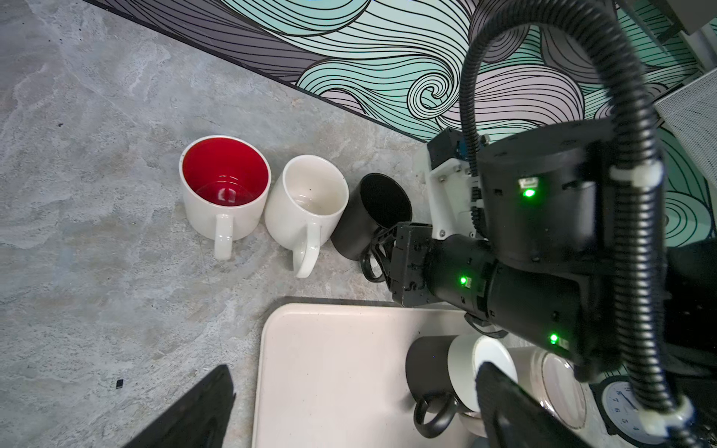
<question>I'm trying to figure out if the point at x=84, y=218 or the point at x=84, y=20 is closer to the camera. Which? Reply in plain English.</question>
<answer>Between the point at x=84, y=20 and the point at x=84, y=218, the nearer to the camera turns out to be the point at x=84, y=218.</answer>
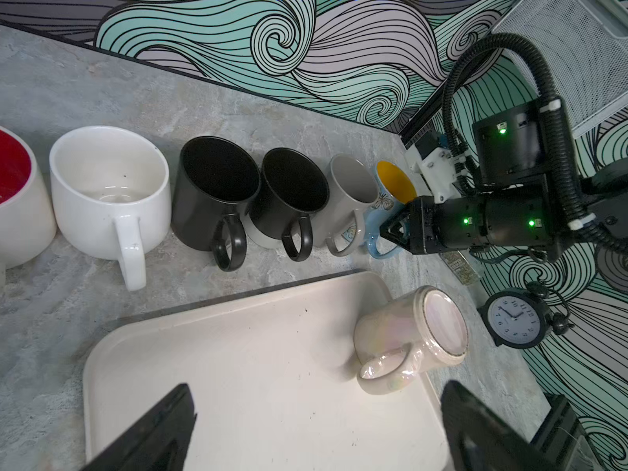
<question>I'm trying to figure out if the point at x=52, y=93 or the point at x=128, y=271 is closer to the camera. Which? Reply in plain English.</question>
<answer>Between the point at x=128, y=271 and the point at x=52, y=93, the nearer to the camera turns out to be the point at x=128, y=271.</answer>
